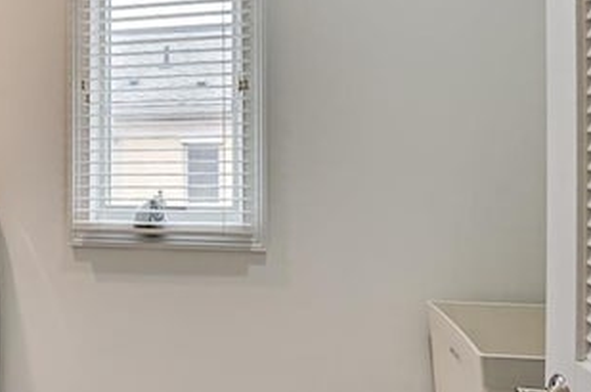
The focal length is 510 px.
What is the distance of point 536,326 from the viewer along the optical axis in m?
1.73

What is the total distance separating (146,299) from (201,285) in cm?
21

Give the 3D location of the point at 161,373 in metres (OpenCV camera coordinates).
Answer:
(-0.48, 0.62, 1.74)

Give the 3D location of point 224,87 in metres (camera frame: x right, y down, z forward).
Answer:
(-0.25, -0.37, 1.69)

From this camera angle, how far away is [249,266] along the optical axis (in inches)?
68.2

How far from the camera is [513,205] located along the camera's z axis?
1777 millimetres

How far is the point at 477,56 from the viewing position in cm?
175

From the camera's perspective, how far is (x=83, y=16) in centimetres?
166

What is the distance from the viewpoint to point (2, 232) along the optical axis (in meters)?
1.70

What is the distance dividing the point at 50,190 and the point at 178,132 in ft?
1.72

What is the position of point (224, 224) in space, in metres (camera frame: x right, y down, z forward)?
(-0.25, 0.09, 1.70)

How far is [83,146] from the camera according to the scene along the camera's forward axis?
5.51 feet

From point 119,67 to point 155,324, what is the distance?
3.00ft

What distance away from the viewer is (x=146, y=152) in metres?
1.70

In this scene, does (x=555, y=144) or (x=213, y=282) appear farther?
(x=213, y=282)

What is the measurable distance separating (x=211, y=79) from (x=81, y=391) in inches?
47.7

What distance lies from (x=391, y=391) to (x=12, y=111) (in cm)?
163

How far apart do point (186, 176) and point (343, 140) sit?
1.75 ft

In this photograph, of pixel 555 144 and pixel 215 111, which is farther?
pixel 215 111

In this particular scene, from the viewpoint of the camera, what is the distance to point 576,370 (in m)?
0.80

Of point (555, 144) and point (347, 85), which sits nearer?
point (555, 144)
